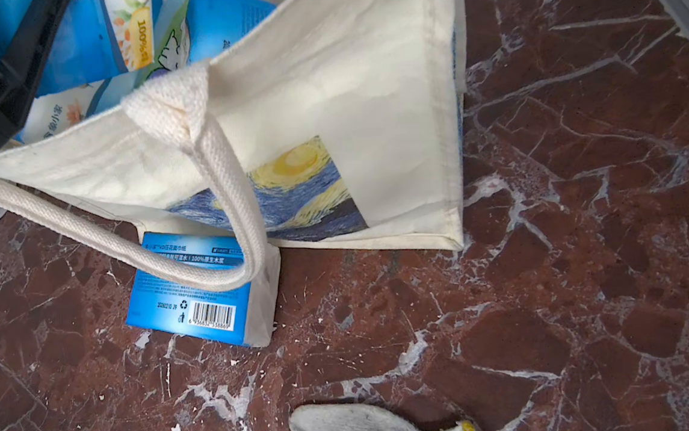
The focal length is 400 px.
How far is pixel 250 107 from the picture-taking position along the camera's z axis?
7.05 inches

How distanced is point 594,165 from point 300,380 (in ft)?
0.997

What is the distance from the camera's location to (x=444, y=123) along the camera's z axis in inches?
8.96

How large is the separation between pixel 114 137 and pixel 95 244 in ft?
0.444

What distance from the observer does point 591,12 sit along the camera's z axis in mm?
439

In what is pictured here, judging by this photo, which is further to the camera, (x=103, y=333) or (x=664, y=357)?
(x=103, y=333)

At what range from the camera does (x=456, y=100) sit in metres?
0.206

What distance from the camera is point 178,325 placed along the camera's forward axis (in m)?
0.343

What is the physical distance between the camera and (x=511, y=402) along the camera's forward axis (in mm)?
349

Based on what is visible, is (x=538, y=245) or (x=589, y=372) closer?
(x=589, y=372)

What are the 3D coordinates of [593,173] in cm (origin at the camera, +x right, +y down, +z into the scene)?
(19.7, -3.1, 39.3)

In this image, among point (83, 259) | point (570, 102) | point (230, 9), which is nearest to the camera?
point (230, 9)

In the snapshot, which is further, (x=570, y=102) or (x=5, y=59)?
(x=570, y=102)

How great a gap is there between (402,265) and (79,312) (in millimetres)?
393

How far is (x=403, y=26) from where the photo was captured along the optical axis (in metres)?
0.169

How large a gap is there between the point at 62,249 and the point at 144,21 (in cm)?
44.7

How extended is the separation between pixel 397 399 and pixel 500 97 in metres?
0.277

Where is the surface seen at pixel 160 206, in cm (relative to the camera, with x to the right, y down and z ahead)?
(-10.8, -0.5, 22.0)

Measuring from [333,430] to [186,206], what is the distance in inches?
9.24

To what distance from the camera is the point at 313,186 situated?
254 mm

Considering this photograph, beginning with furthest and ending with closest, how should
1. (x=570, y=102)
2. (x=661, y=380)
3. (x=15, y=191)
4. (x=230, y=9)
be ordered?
(x=570, y=102)
(x=661, y=380)
(x=230, y=9)
(x=15, y=191)

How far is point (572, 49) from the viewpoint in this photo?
0.431 meters

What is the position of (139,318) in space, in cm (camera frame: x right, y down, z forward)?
(-19.8, 9.2, 35.4)
